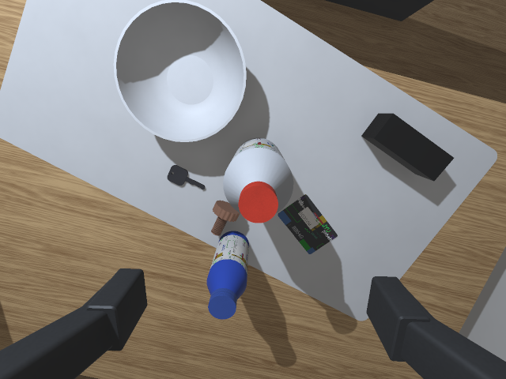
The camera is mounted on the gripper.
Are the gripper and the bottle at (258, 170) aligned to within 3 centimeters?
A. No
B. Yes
B
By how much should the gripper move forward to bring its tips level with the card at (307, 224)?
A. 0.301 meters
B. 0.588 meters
A
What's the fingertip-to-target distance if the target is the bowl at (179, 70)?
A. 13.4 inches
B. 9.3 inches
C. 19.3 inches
A
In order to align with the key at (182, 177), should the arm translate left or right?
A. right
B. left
B
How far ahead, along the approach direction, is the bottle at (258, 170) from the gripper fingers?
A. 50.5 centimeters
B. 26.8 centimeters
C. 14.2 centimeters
C
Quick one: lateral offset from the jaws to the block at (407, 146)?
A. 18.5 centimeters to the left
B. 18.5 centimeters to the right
B
